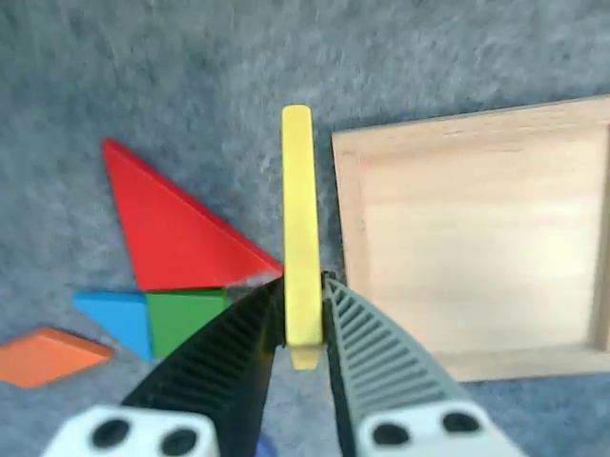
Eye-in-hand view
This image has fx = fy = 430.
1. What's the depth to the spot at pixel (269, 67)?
17cm
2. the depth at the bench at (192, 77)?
17cm
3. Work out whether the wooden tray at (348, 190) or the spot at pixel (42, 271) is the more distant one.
the spot at pixel (42, 271)
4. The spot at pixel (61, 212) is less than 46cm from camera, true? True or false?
true
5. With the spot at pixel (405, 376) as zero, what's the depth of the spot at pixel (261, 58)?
8cm
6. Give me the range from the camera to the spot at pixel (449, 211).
18cm
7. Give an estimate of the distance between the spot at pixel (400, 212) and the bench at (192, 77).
10cm
